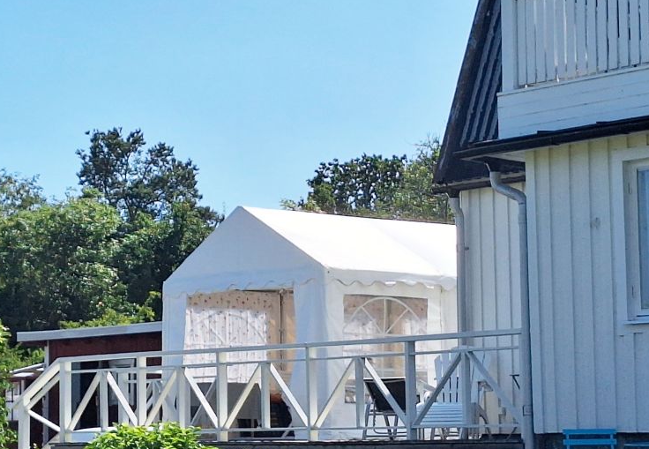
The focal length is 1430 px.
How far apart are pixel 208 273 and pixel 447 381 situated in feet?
16.0

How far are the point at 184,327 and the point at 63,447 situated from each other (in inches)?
124

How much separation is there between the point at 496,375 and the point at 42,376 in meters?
5.96

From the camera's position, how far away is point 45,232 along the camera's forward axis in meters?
50.0

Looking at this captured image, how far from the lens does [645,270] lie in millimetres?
12071

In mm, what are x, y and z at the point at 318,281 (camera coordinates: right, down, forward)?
(-75, 731, 18241)

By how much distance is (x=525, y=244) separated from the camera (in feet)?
43.4

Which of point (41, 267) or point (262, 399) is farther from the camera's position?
point (41, 267)

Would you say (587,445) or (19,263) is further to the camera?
(19,263)

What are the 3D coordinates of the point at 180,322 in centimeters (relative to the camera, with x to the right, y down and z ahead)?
(-199, 135, 1967)

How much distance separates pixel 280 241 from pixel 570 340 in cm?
690

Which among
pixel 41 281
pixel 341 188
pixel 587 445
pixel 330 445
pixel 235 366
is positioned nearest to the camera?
pixel 587 445

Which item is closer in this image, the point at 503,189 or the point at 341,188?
the point at 503,189

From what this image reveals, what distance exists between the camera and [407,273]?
62.9 ft

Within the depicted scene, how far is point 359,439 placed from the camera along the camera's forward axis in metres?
14.9

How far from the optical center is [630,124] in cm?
1180

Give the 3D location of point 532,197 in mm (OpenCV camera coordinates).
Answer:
(1834, -243, 12773)

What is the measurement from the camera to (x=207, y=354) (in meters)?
19.1

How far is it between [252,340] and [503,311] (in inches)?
230

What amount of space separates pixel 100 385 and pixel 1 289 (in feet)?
113

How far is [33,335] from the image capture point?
24.9 metres

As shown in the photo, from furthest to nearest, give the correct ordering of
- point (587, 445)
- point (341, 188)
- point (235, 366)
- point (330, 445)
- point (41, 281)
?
point (341, 188) > point (41, 281) > point (235, 366) > point (330, 445) > point (587, 445)

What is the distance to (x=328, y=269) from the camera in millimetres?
18231
